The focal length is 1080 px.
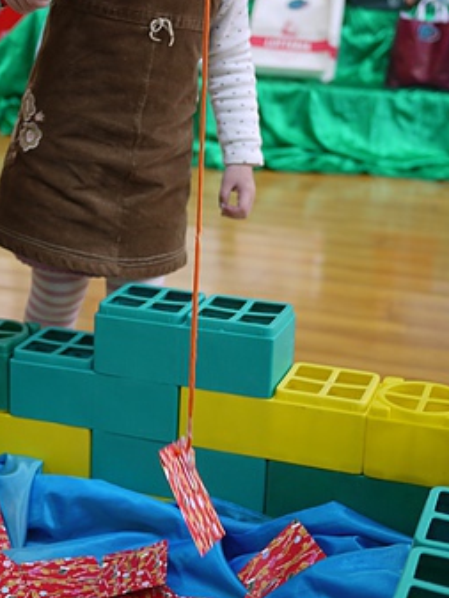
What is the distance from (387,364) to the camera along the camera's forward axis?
71.9 inches

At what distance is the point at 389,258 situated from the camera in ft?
8.13

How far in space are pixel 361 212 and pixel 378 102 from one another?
734 mm

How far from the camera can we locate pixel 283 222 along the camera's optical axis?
2.74 meters

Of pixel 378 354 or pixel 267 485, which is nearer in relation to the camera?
pixel 267 485

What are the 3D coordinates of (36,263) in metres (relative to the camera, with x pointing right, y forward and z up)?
(-0.23, 1.32, 0.04)

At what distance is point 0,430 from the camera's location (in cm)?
123

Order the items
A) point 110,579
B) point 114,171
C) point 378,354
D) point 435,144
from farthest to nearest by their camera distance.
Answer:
point 435,144 → point 378,354 → point 114,171 → point 110,579

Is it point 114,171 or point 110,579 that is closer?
point 110,579

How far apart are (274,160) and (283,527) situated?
2.47 meters

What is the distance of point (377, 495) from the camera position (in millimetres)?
1154

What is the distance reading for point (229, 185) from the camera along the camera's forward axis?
4.36 ft

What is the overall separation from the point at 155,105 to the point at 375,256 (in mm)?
1293

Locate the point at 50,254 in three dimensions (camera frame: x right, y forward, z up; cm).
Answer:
(-21, 129, 5)

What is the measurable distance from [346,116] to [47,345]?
2464 mm

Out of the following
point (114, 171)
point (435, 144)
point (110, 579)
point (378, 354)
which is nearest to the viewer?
point (110, 579)

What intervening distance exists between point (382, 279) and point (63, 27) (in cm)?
122

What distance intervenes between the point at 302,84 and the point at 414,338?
1.78 meters

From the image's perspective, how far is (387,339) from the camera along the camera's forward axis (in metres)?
1.95

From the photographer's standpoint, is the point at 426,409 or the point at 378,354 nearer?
the point at 426,409

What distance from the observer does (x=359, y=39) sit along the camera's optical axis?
3.78 m

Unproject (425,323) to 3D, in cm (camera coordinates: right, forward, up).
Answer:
(37, 205, -5)

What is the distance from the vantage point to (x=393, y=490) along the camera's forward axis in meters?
1.15
